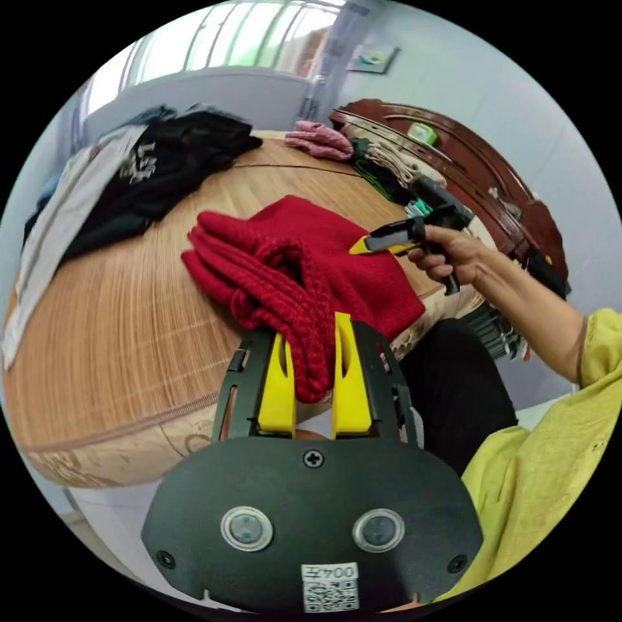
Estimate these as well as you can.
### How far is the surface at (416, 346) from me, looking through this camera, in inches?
I'd say 19.1 in.

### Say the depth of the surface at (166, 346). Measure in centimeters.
Approximately 24.3 cm.

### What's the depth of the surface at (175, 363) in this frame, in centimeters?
About 23.7 cm.

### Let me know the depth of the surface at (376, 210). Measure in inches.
Roughly 27.5 in from the viewpoint.

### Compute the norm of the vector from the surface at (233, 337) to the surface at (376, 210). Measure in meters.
Just about 0.767 m.

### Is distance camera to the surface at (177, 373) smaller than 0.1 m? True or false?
false

